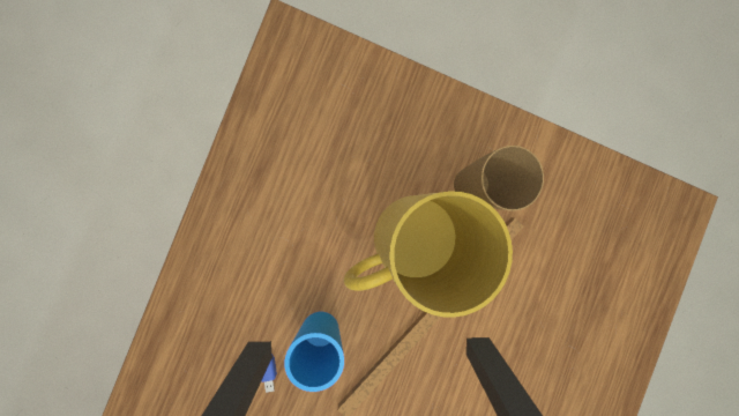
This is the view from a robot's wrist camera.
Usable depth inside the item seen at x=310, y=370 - 6.1 cm
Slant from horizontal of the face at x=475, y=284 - 90 degrees
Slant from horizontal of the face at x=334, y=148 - 0 degrees
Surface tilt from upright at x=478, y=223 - 0 degrees
